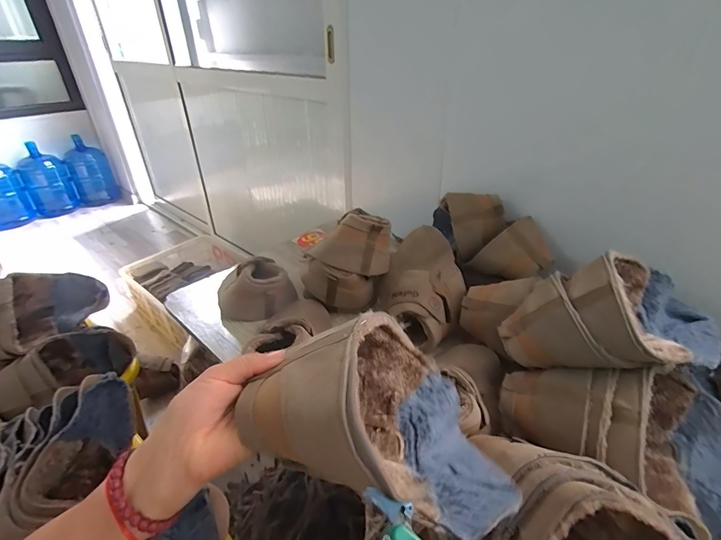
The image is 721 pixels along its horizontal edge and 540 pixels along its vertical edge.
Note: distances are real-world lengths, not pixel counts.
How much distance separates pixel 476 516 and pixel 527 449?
0.191 metres

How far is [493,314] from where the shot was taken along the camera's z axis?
0.677 meters

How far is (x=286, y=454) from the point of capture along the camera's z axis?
27.6cm

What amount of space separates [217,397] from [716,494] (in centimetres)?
58.3

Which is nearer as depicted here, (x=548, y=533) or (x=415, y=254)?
(x=548, y=533)

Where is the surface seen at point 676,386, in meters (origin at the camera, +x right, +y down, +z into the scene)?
(0.421, 0.156, 0.495)

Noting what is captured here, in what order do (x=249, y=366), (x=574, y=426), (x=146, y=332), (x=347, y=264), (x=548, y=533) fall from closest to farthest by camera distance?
(x=249, y=366) < (x=548, y=533) < (x=574, y=426) < (x=347, y=264) < (x=146, y=332)

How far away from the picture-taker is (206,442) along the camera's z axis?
10.74 inches

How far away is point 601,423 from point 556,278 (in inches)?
8.48

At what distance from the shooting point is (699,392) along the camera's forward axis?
0.490 m

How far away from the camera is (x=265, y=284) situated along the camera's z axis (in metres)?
0.758

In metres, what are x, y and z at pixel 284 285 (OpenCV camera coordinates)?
(-0.163, 0.033, 0.790)

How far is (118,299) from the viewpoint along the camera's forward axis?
192.9 centimetres

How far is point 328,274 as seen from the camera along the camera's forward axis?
2.436 feet

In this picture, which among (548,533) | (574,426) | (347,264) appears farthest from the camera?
(347,264)

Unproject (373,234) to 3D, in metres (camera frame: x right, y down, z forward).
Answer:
(0.024, -0.066, 0.701)

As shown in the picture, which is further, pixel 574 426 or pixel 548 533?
pixel 574 426

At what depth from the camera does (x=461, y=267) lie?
2.705ft

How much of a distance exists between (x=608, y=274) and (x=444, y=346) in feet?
1.036

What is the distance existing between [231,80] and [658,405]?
1808 millimetres

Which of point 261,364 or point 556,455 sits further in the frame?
point 556,455

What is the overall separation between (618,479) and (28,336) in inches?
44.01

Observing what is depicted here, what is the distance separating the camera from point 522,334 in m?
0.551
